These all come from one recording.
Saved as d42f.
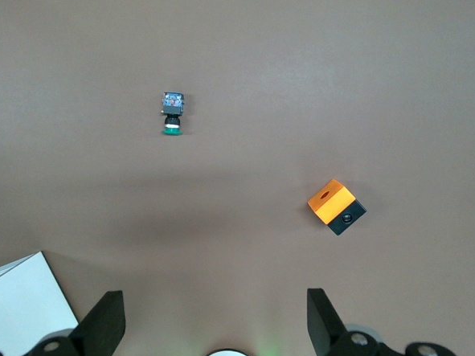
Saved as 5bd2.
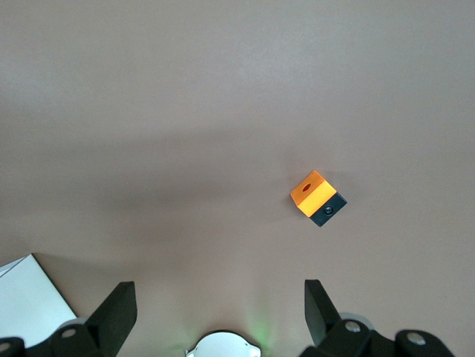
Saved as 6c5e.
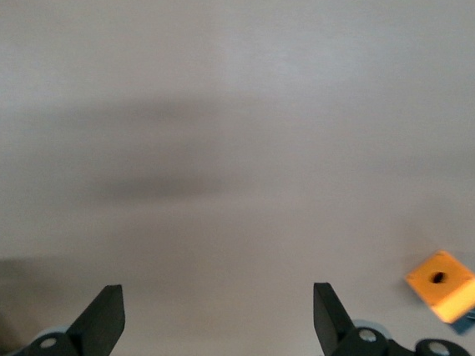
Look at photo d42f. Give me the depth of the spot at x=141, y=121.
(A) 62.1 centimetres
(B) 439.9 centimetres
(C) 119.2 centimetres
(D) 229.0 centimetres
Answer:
A
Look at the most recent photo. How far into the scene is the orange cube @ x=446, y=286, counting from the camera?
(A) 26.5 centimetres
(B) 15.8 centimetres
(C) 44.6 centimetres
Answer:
C
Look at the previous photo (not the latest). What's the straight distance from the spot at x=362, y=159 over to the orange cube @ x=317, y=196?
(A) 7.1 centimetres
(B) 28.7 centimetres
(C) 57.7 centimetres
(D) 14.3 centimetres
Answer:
D
